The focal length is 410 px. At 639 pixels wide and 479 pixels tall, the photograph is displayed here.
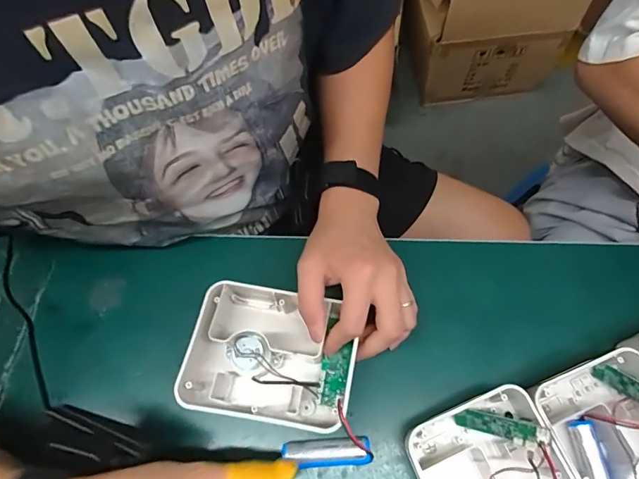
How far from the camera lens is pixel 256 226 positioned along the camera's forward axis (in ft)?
1.477

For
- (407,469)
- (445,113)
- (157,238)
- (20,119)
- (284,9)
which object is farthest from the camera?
(445,113)

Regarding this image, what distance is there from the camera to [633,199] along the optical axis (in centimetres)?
51.3

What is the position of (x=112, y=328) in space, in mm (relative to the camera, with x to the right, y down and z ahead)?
(-181, 79, 381)

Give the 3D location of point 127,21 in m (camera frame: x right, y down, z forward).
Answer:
(-0.096, -0.110, 0.216)

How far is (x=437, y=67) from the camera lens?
3.675 ft

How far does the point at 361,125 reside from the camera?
388mm

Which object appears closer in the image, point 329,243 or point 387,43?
point 329,243

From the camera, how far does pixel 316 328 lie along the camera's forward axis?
31.8cm

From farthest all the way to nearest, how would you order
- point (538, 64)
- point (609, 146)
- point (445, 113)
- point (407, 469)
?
point (445, 113), point (538, 64), point (609, 146), point (407, 469)

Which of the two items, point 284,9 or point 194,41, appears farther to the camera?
point 284,9

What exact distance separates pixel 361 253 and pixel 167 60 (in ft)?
0.596

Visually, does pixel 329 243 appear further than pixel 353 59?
No

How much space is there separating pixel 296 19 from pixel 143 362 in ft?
1.010

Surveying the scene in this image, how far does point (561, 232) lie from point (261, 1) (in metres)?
0.537

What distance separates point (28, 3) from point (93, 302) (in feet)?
0.854

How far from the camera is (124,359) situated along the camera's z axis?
14.66 inches

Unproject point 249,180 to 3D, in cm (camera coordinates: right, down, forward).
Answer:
(-6.0, -5.2, 36.6)

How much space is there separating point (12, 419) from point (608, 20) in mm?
644

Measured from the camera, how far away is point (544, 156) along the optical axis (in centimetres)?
111.5

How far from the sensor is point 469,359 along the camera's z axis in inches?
13.80

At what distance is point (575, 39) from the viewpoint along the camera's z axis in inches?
41.91

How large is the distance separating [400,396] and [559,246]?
0.221m
